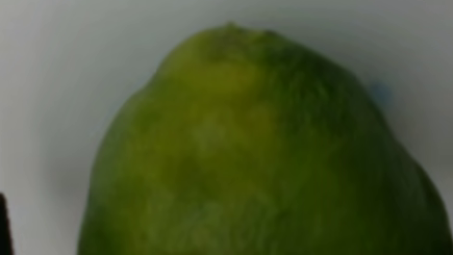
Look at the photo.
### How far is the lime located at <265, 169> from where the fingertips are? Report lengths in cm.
3.7 centimetres

